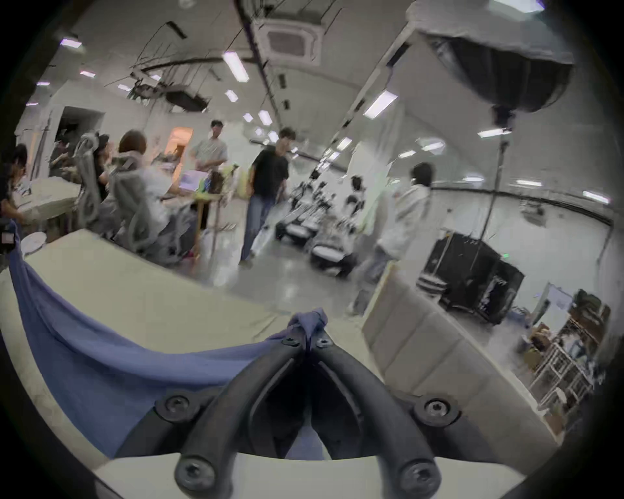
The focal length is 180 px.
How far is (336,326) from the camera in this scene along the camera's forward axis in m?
0.897

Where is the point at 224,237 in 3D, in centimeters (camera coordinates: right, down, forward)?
(-152.7, -21.1, 298.4)

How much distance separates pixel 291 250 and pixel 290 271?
94.1 cm

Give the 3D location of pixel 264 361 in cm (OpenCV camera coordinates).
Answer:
(-2.2, 5.1, 7.2)

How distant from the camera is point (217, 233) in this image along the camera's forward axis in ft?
10.142

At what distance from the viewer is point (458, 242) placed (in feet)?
9.945

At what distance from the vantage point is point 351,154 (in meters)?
5.340

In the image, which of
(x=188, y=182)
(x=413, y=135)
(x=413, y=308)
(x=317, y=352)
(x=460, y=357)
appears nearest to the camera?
(x=317, y=352)

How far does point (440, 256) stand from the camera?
3.431 metres

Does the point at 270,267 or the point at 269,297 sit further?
the point at 270,267

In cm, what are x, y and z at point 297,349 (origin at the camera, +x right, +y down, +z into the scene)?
(-0.7, 5.0, 8.4)

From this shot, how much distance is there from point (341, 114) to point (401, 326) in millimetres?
6998

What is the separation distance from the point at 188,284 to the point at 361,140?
6044 millimetres

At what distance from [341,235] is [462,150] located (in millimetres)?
6354

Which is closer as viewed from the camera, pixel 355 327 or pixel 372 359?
pixel 372 359

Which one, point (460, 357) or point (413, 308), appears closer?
point (460, 357)

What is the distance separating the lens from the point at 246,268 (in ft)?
7.480

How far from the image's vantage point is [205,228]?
7.073 feet

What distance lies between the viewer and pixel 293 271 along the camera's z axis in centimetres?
270.3

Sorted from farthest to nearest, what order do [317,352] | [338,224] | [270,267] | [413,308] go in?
[338,224]
[270,267]
[413,308]
[317,352]

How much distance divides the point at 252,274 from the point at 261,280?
0.526 feet

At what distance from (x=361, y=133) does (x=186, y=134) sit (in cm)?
593.4

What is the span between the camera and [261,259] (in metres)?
2.718
